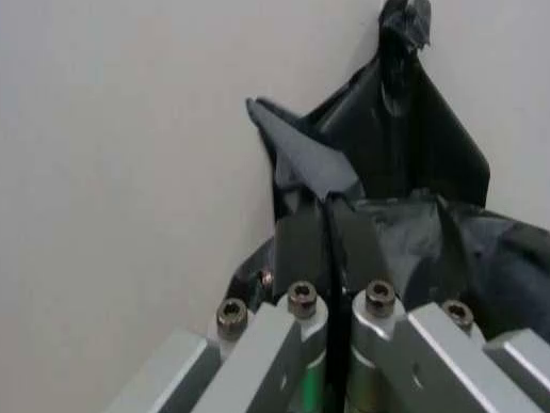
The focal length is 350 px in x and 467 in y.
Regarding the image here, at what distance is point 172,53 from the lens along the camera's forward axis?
0.425 metres

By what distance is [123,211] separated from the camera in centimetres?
43.8

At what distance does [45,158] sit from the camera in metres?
0.413

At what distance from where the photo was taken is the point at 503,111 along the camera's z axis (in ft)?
1.741

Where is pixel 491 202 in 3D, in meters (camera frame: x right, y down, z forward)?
(0.358, -0.005, 0.551)

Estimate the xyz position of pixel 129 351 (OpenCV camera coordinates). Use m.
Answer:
(-0.191, 0.144, 0.464)

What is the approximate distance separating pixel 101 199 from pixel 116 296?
9.5 centimetres

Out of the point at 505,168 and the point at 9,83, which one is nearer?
the point at 9,83

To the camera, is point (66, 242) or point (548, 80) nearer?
point (66, 242)

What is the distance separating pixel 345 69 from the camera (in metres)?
0.471

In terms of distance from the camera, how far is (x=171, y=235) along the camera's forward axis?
454 millimetres

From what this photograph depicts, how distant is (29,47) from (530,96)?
70.2 centimetres

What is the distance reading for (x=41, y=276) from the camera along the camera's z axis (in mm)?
429

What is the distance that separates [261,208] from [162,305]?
0.535ft

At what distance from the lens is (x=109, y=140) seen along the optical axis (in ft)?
1.391

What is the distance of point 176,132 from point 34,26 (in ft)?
0.564

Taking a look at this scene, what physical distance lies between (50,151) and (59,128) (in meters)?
0.022

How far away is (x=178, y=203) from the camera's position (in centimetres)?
45.1

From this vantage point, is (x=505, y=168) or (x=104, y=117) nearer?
(x=104, y=117)

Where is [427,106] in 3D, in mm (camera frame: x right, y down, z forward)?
(213, -104, 469)
